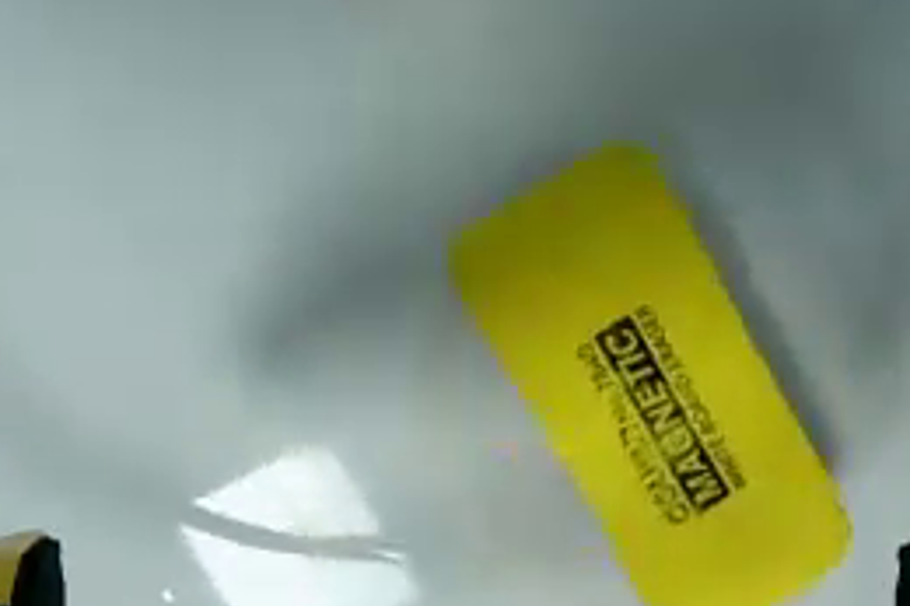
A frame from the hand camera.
Do you know how wide the yellow eraser is?
=> 47 millimeters
The yellow eraser — depth?
=> 149 millimeters
